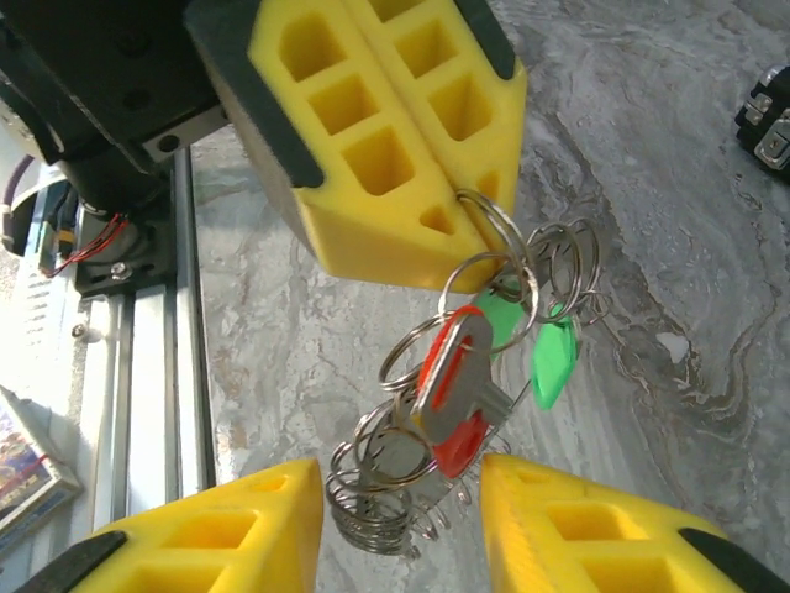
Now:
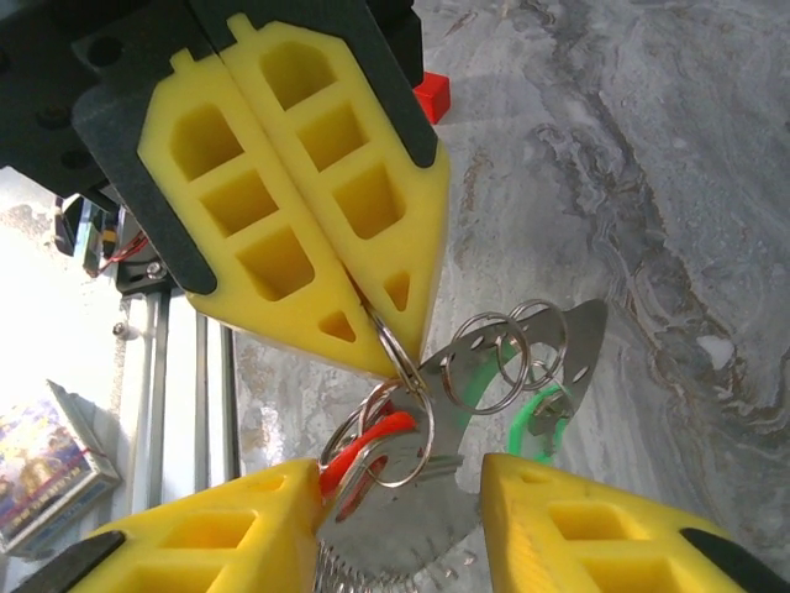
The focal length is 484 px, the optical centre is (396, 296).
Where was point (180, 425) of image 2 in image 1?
[148, 429]
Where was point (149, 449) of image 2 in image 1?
[114, 455]
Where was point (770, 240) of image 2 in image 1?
[714, 247]
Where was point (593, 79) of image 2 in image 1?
[550, 101]
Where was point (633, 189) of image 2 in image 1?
[592, 200]
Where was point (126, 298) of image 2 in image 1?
[86, 299]
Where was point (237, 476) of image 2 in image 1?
[213, 479]
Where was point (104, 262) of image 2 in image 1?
[61, 262]
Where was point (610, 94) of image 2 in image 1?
[567, 115]
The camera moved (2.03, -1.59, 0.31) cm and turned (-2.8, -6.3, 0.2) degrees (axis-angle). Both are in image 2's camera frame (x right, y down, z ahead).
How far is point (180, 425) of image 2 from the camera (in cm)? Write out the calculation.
Match in image 1: (148, 429)
Lens distortion: small
Without the rotation = (148, 429) rotated by (2.8, 6.3, -0.2) degrees = (215, 399)
Shift in x = 215 − 180 = 35 px
Pixels from centre = 215 − 396 = -181 px
Depth = (focal length × move right − pixels from centre × move ahead) / shift = (484 × 2.03 − (-181) × 0.31) / 35 = (982.52 − (-56.11)) / 35 = 1038.63 / 35 = 29.7 cm
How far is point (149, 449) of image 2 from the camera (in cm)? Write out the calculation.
Match in image 1: (114, 455)
Lens distortion: small
Without the rotation = (114, 455) rotated by (2.8, 6.3, -0.2) degrees = (185, 422)
Shift in x = 185 − 149 = 36 px
Pixels from centre = 185 − 396 = -211 px
Depth = (focal length × move right − pixels from centre × move ahead) / shift = (484 × 2.03 − (-211) × 0.31) / 36 = (982.52 − (-65.41)) / 36 = 1047.93 / 36 = 29.1 cm
